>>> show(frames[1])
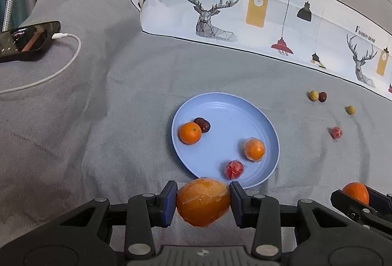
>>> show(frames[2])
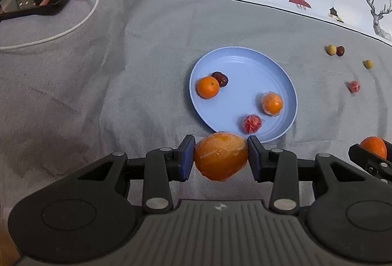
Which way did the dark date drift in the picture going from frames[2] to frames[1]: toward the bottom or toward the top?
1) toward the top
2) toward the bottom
2)

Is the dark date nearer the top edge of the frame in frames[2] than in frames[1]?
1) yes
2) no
1)

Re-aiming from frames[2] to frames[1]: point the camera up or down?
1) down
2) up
2)

